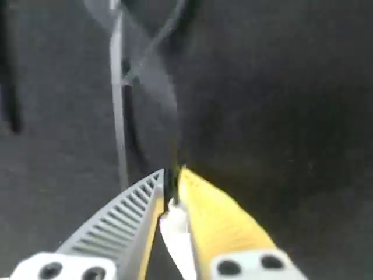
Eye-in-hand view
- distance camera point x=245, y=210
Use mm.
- Somewhere near 161 mm.
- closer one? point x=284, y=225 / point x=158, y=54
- Point x=158, y=54 is the nearer one.
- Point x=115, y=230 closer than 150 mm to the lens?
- yes
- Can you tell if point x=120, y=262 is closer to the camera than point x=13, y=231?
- yes
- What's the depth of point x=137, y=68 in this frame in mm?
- About 119 mm from the camera.
